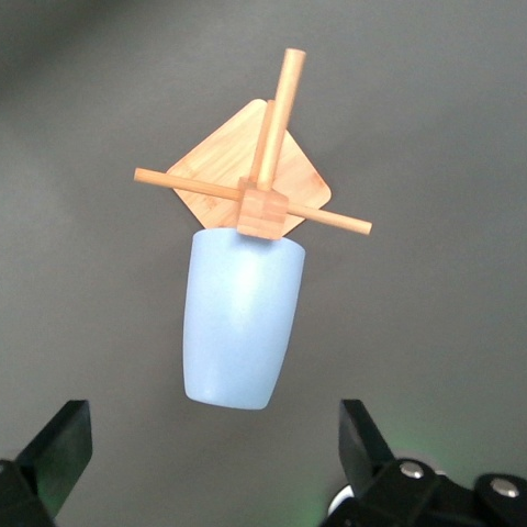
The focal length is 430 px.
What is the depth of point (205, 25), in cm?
52.4
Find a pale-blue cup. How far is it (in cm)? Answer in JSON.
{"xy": [243, 277], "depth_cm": 25.8}
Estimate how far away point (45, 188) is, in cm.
56.6
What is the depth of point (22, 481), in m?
0.10
